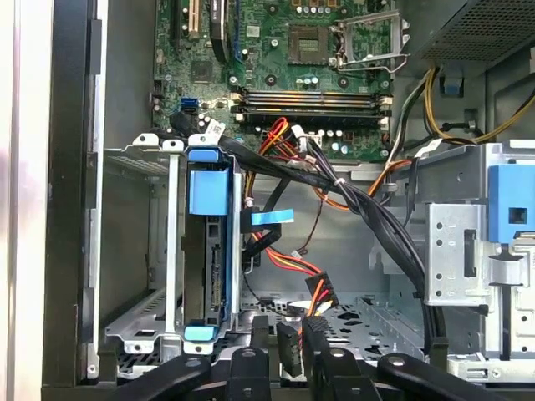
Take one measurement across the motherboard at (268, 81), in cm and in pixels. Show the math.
Physical span ≈ 24.2 cm
Edge pixels: (154, 81), (390, 81)
Apparent span = 390 - 154 = 236 px
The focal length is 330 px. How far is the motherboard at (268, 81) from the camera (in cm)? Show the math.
Depth = focal length · physical span / apparent span = 330 · 24.2 / 236 = 33.8 cm
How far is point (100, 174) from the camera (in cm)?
18.7
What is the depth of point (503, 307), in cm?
19.8
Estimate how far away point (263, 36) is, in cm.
34.3
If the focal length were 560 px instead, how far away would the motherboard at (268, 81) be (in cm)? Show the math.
Depth = focal length · physical span / apparent span = 560 · 24.2 / 236 = 57.4 cm
